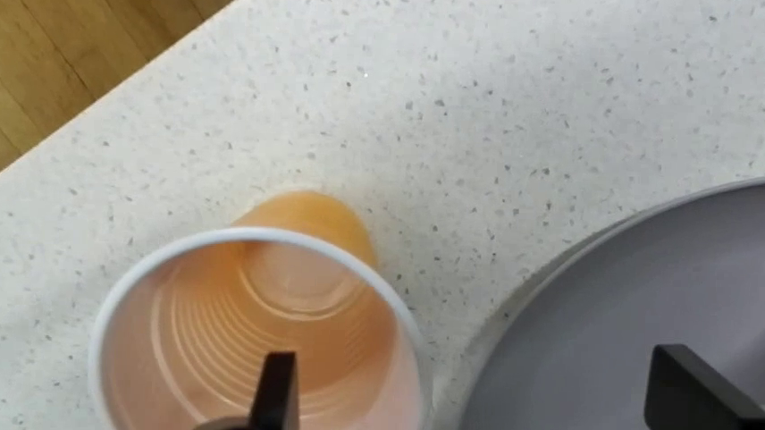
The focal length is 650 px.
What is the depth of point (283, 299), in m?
0.29
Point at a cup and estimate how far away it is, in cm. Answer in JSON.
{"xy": [259, 287], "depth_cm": 28.7}
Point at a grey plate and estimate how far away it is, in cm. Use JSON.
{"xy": [700, 275], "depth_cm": 27.7}
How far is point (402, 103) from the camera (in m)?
0.26
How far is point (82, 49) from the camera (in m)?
1.08
